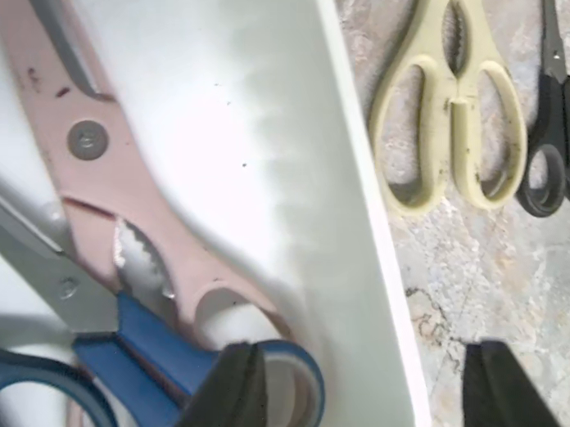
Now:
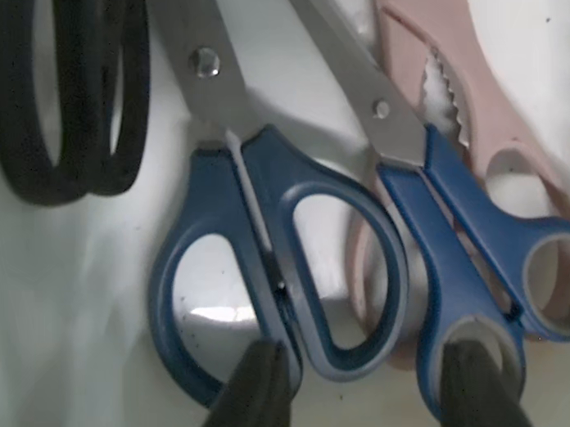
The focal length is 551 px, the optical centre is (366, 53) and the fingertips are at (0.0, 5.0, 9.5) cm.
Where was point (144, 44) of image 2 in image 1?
out of view
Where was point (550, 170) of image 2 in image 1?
[262, 297]
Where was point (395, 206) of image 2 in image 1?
[95, 374]
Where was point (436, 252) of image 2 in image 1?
[138, 408]
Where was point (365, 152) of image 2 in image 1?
[66, 329]
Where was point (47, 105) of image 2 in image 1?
out of view
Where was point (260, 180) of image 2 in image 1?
out of view
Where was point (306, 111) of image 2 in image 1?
[5, 304]
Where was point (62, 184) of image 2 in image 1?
out of view
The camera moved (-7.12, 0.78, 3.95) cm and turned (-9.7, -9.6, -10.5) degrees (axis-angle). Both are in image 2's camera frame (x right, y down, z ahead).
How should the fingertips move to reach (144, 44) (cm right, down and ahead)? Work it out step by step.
Match in image 1: out of view, so can't triangulate
Depth ~ 12.8 cm
Right of the camera = (x - centre x) * depth / focal length = (144 - 366) * 12.8 / 551 = -5.2 cm
Down from the camera = (y - centre y) * depth / focal length = (44 - 53) * 12.8 / 551 = -0.2 cm
Offset = (right, down, depth) - fingertips = (-5.2, -0.2, 12.8) - (0.0, 5.0, 9.5) = (-5.2, -5.2, 3.3) cm
Is that point where the fingertips would close? no
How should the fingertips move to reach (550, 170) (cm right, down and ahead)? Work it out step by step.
Match in image 1: (262, 297)
Lens distortion: small
With the camera's turn undone = (262, 297) rotated by (9.7, 9.6, 10.5) degrees = (327, 176)
Parallax in x = 327 - 550 = -223 px
Pixels from centre = 327 - 366 = -39 px
Depth = (focal length * move right - pixels from centre * move ahead) / parallax = (551 * (-7.12) - (-39) * 3.95) / (-223) = (-3923.12 - (-154.05)) / (-223) = -3769.07 / (-223) = 16.9 cm
Right of the camera ~ 5.7 cm
Down from the camera ~ 3.4 cm
Offset = (right, down, depth) - fingertips = (5.7, 3.4, 16.9) - (0.0, 5.0, 9.5) = (5.7, -1.6, 7.4) cm
Is that point where the fingertips would close? no
